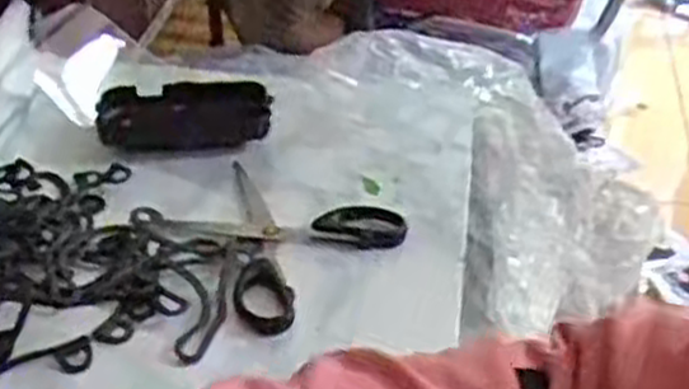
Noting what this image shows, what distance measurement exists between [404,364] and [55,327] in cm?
25.0

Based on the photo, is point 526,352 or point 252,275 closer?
point 526,352

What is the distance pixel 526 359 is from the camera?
30.4 centimetres

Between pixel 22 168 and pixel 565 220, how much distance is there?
1.570ft

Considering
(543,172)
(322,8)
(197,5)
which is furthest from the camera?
(197,5)

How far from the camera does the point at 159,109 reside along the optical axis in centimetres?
63.9

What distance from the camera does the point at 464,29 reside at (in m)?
1.616

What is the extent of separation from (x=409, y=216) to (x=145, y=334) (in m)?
0.170

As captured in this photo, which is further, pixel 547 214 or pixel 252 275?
pixel 547 214

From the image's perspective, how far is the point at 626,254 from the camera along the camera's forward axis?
1.254 m

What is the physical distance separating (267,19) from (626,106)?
0.751 metres

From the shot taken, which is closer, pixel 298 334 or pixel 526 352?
pixel 526 352

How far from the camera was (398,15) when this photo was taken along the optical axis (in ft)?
5.188

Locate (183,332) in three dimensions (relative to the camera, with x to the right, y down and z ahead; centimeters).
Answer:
(-7.9, 6.8, 47.9)

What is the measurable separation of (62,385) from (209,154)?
20.5 cm

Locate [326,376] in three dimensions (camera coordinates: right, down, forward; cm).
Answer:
(-0.6, 5.5, 29.2)

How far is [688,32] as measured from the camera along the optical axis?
2398mm

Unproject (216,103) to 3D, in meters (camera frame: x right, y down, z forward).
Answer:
(-0.083, -0.059, 0.633)

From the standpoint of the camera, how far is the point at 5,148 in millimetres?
649

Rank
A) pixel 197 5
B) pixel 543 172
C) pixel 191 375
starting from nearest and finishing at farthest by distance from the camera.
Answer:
1. pixel 191 375
2. pixel 543 172
3. pixel 197 5

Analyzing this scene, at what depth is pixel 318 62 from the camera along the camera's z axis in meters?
0.724

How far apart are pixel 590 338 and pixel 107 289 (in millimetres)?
285

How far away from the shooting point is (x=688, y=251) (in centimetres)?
164.2
